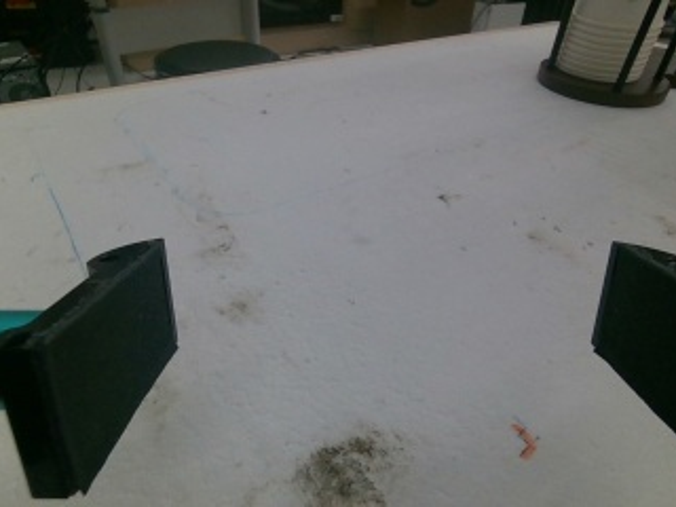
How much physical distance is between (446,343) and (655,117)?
315mm

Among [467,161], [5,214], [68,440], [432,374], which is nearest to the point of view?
[68,440]

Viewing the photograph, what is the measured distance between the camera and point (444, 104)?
0.355 meters

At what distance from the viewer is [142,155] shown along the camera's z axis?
0.271 metres

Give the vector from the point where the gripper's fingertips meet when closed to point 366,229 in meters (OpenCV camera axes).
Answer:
(0.003, -0.019, 0.107)

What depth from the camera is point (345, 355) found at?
0.160 metres

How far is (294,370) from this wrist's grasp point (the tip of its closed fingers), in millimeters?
58

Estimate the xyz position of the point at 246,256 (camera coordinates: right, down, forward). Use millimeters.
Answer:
(-40, 1, 201)

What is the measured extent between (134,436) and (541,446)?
0.396 feet

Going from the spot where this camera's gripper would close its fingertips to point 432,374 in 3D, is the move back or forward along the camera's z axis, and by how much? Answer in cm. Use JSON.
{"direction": "forward", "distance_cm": 4.2}

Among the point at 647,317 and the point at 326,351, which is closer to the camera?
the point at 647,317

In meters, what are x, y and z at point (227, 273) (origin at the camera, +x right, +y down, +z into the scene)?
(-0.046, 0.008, 0.192)

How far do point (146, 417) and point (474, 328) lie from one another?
0.116 m

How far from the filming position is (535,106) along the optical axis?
36.0cm

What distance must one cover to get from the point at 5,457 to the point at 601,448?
167mm

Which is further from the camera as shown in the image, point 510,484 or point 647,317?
point 510,484

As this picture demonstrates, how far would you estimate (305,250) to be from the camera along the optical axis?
0.205 m

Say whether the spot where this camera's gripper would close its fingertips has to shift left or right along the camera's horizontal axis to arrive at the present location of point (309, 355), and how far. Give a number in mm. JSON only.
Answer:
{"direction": "left", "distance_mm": 21}

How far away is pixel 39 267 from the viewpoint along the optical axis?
0.191m

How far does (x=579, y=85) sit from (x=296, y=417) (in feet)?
1.201

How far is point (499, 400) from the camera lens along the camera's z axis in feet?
0.486

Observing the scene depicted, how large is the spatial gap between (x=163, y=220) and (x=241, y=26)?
194.3 centimetres

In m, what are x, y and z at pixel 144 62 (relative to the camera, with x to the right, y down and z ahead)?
(-0.708, -0.700, 1.677)

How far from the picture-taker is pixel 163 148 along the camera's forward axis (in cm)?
27.9

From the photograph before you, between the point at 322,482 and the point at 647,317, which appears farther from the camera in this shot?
the point at 322,482

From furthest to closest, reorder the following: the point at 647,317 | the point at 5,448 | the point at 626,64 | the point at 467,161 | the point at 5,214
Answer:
the point at 626,64 > the point at 467,161 > the point at 5,214 > the point at 5,448 > the point at 647,317

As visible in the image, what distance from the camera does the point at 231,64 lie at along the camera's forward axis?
3.635 ft
